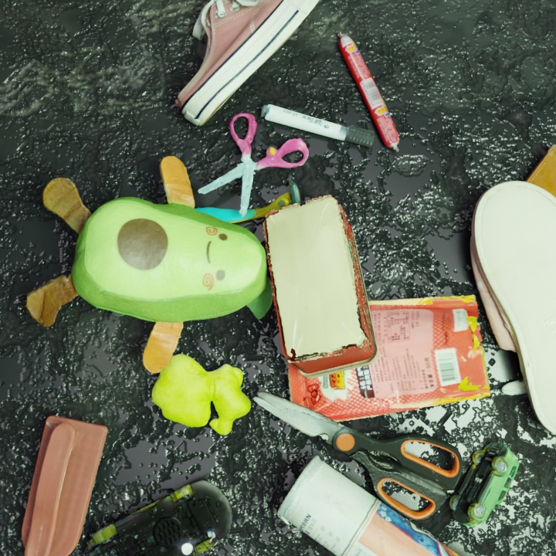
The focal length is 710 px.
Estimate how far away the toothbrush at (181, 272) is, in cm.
77.3
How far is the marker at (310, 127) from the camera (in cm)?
79.4
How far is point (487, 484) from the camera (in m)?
0.703
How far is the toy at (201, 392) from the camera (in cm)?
74.5
